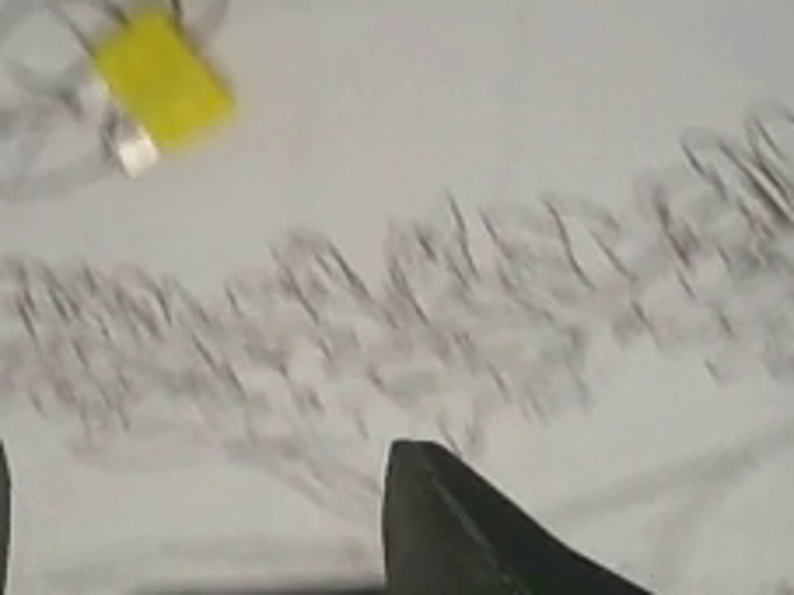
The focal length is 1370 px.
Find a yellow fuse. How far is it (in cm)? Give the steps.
Position in the image: (155, 75)
Endpoints: (121, 29), (185, 142)
Span in the image = √((185 − 121)² + (142 − 29)²) = 130 px
Actual span ≈ 1.8 cm
Distance = focal length × actual span / span in the image = 1370 × 1.8 / 130 = 19.0 cm
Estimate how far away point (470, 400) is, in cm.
21.8
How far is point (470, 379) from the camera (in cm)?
21.5
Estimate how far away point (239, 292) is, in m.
0.208
